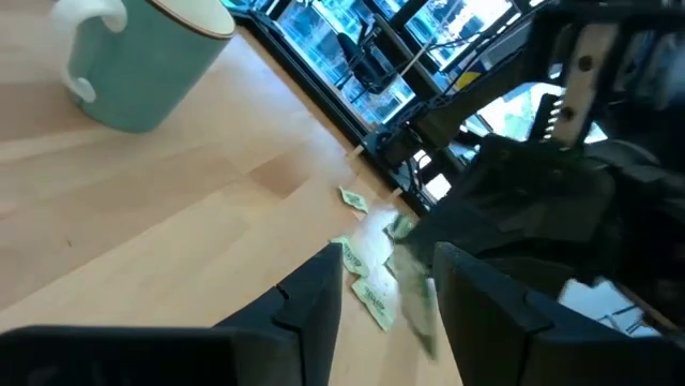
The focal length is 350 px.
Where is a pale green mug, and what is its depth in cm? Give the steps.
Location: (140, 60)
Edges: (62, 66), (209, 66)
Size in pixels = 209 - 62 = 147 px
Real size ~ 10.8 cm
Depth = focal length * real size / size in pixels = 350 * 10.8 / 147 = 25.7 cm
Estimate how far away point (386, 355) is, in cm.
35.9
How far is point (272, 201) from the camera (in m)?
0.381
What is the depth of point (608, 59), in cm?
13.7
